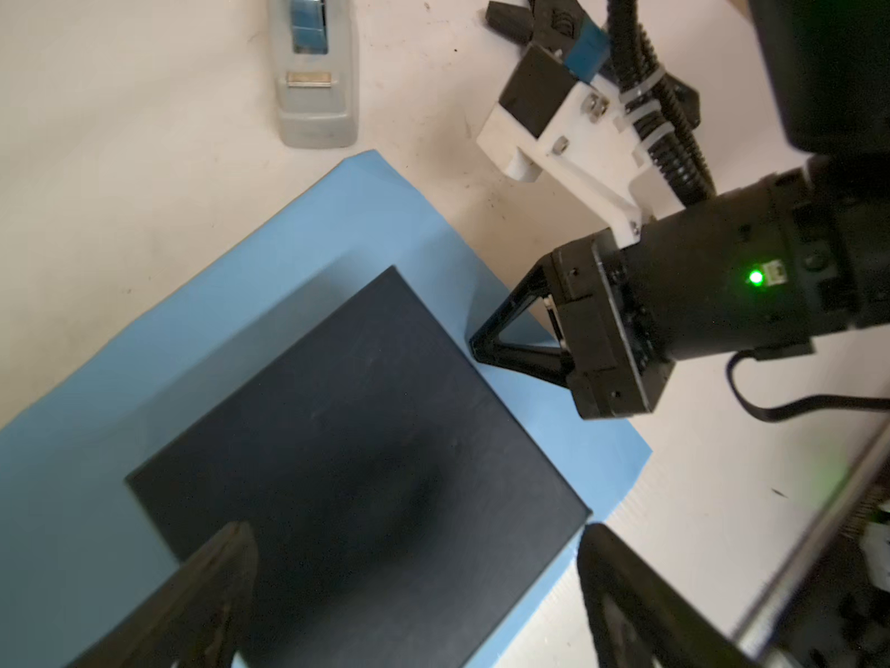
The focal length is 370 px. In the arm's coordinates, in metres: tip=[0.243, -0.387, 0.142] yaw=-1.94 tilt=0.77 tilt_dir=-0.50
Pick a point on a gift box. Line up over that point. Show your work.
Gift box: pixel (359, 462)
Where the gripper would land: (397, 516)
Gap right in the image ≈ -0.015 m
Gap up in the image ≈ 0.019 m
Image right, in the arm's axes = (cos(yaw), sin(yaw)) = (cos(-1.94), sin(-1.94)) = (-0.361, -0.933)
Image up, in the arm's axes = (-sin(yaw), cos(yaw)) = (0.933, -0.361)
Move = gap right × image right + gap up × image up = -0.015 × (-0.361, -0.933) + 0.019 × (0.933, -0.361) = (0.023, 0.007) m
Goal = tip + move = (0.243, -0.387) + (0.023, 0.007) = (0.266, -0.380) m
Length of the move = √(0.023² + 0.007²) = 0.024 m
Lined up to begin with (within 0.02 m)? 0.024 ≥ 0.02, so no
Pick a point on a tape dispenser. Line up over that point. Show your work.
Tape dispenser: pixel (315, 116)
Where the gripper would land: (397, 516)
Gap right in the image ≈ -0.051 m
Gap up in the image ≈ 0.216 m
Image right, in the arm's axes = (cos(yaw), sin(yaw)) = (cos(-1.94), sin(-1.94)) = (-0.361, -0.933)
Image up, in the arm's axes = (-sin(yaw), cos(yaw)) = (0.933, -0.361)
Move = gap right × image right + gap up × image up = -0.051 × (-0.361, -0.933) + 0.216 × (0.933, -0.361) = (0.220, -0.030) m
Goal = tip + move = (0.243, -0.387) + (0.220, -0.030) = (0.463, -0.417) m
Length of the move = √(0.220² + (-0.030)²) = 0.222 m
Lined up to begin with (within 0.02 m)? 0.222 ≥ 0.02, so no
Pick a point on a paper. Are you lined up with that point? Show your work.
Paper: pixel (58, 462)
Where the gripper would land: (397, 516)
Gap right in the image ≈ -0.177 m
Gap up in the image ≈ 0.019 m
Image right, in the arm's axes = (cos(yaw), sin(yaw)) = (cos(-1.94), sin(-1.94)) = (-0.361, -0.933)
Image up, in the arm's axes = (-sin(yaw), cos(yaw)) = (0.933, -0.361)
Move = gap right × image right + gap up × image up = -0.177 × (-0.361, -0.933) + 0.019 × (0.933, -0.361) = (0.082, 0.158) m
Goal = tip + move = (0.243, -0.387) + (0.082, 0.158) = (0.325, -0.229) m
Length of the move = √(0.082² + 0.158²) = 0.178 m
Lined up (within 0.02 m)? 0.178 ≥ 0.02, so no
